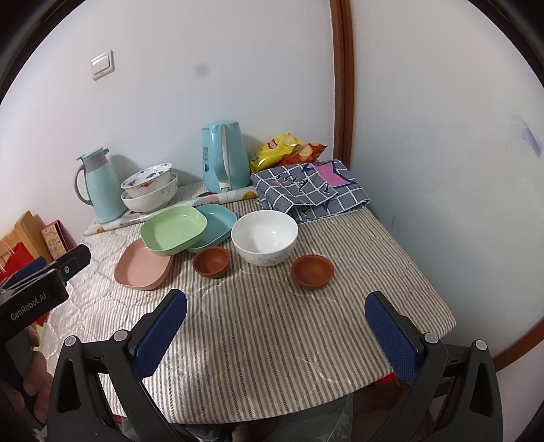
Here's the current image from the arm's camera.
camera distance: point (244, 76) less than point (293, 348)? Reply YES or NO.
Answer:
NO
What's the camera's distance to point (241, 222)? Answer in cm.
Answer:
40.6 cm
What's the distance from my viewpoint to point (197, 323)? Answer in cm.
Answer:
29.7 cm
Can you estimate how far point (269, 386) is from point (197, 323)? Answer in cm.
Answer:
15.0 cm
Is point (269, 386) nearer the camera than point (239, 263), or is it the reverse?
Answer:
point (269, 386)
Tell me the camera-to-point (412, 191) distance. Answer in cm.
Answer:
46.4 cm
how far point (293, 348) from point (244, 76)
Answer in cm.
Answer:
71.4 cm
